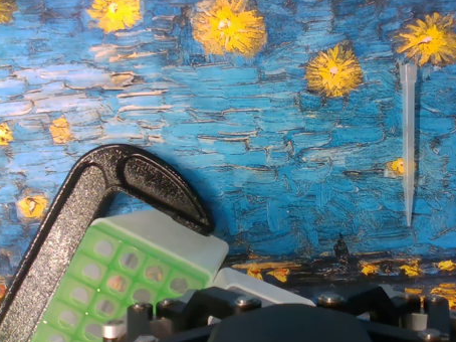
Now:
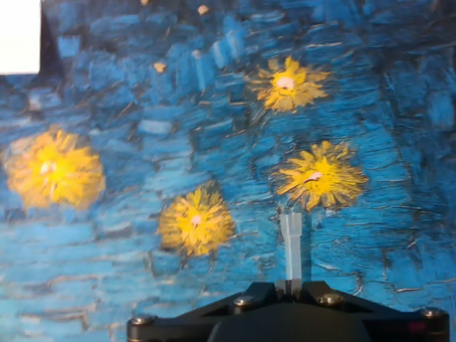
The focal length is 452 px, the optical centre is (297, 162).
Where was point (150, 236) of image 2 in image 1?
[299, 81]
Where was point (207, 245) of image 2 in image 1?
[341, 90]
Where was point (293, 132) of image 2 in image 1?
[412, 4]
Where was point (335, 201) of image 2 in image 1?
[441, 60]
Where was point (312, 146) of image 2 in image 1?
[426, 16]
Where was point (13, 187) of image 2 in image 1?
[197, 38]
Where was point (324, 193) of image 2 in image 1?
[433, 53]
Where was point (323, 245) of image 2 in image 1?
[430, 94]
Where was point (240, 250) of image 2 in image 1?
[366, 95]
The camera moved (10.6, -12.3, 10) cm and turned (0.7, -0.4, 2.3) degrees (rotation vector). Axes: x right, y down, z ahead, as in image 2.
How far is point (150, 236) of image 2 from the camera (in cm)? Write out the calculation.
In image 1: (299, 81)
Lens distortion: small
Without the rotation = (299, 81) rotated by (-0.7, 0.4, -2.3) degrees = (299, 87)
Shift in x = 299 − 150 = 149 px
Pixels from centre = 299 − 297 = 2 px
Depth = (focal length × move right − pixels from centre × move ahead) / shift = (452 × 10.6 − 2 × 10) / 149 = (4791.2 − 20) / 149 = 4771.2 / 149 = 32.0 cm
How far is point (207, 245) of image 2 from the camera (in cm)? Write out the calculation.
In image 1: (341, 90)
Lens distortion: small
Without the rotation = (341, 90) rotated by (-0.7, 0.4, -2.3) degrees = (341, 94)
Shift in y = 94 − 245 = -151 px
Pixels from centre = 94 − 162 = -68 px
Depth = (focal length × move down − pixels from centre × move ahead) / shift = (452 × (-12.3) − (-68) × 10) / (-151) = (-5559.6 − (-680)) / (-151) = -4879.6 / (-151) = 32.3 cm
